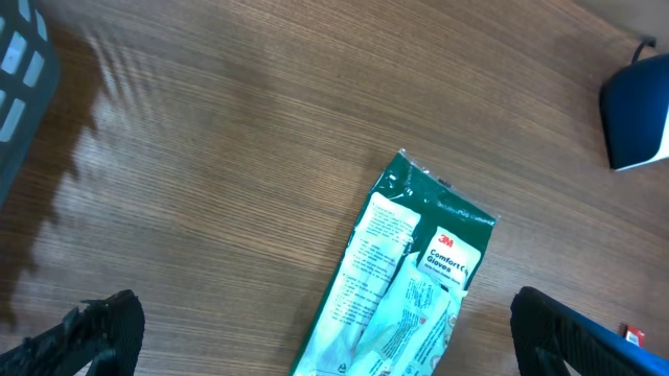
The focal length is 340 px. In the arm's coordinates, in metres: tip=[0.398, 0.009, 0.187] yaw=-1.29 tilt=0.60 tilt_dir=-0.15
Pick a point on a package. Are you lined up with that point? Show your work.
Package: pixel (421, 230)
Spot straight below the gripper: (268, 246)
Gap right in the picture ≈ 0.138 m
Gap up in the picture ≈ 0.014 m
Picture right, in the arm's axes = (cos(yaw), sin(yaw)) = (cos(-1.29), sin(-1.29)) = (0.277, -0.961)
Picture up, in the arm's axes = (-sin(yaw), cos(yaw)) = (0.961, 0.277)
Move = gap right * picture right + gap up * picture up = 0.138 * (0.277, -0.961) + 0.014 * (0.961, 0.277) = (0.052, -0.129) m
Target = tip + move = (0.398, 0.009) + (0.052, -0.129) = (0.450, -0.120) m
Distance to move = sqrt(0.052^2 + (-0.129)^2) = 0.139 m
Lined up (within 0.02 m)? 0.139 >= 0.02, so no
